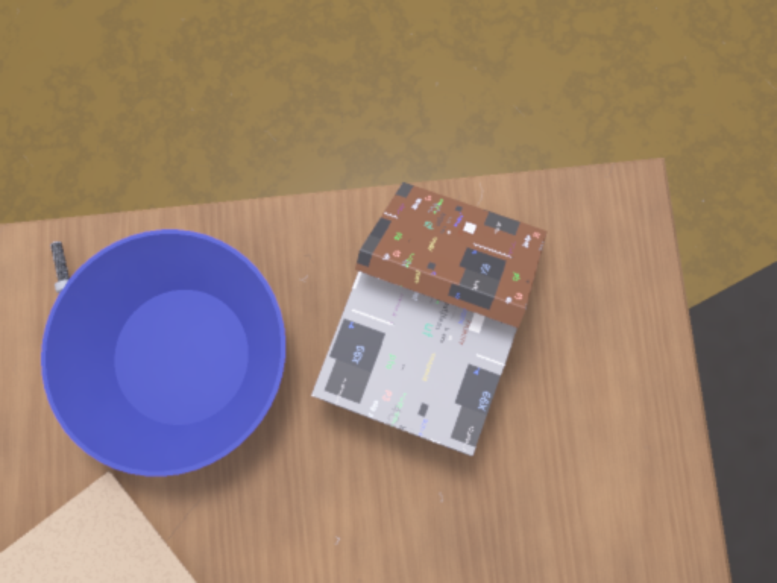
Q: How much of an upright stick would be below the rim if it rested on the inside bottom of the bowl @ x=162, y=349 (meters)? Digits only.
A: 0.029
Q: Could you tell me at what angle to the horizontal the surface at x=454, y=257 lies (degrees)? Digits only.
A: 45
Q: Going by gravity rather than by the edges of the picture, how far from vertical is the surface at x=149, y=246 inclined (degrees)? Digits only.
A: 34
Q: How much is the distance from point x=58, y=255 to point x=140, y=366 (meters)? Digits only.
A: 0.072
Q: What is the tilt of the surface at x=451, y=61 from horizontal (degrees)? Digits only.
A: 0
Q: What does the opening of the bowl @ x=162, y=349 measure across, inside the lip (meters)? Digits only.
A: 0.109
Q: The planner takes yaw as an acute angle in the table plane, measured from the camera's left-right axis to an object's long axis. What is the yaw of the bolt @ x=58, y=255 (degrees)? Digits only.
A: 74
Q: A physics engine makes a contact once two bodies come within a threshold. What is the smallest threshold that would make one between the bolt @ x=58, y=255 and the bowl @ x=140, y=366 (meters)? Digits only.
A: 0.024
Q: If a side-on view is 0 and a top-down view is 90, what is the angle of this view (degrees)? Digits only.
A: 79
